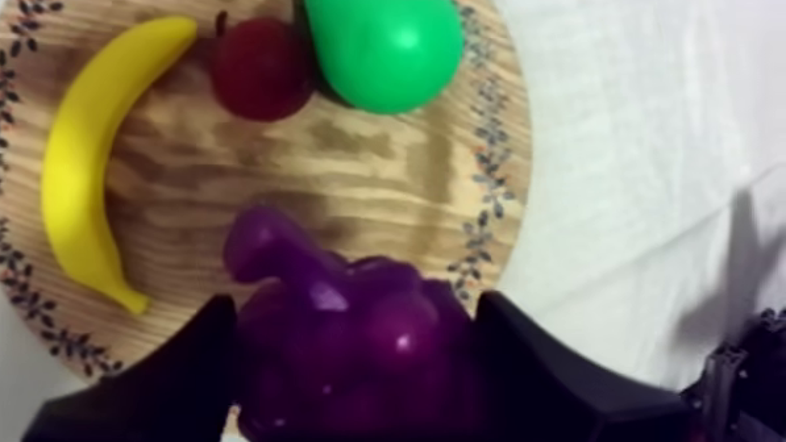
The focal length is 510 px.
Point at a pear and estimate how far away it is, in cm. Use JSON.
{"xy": [385, 17], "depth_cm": 20.1}
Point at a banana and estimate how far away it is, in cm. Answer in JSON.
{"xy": [136, 57], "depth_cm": 21.7}
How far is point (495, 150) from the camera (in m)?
0.28
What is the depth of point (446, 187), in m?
0.28
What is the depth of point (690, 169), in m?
0.32
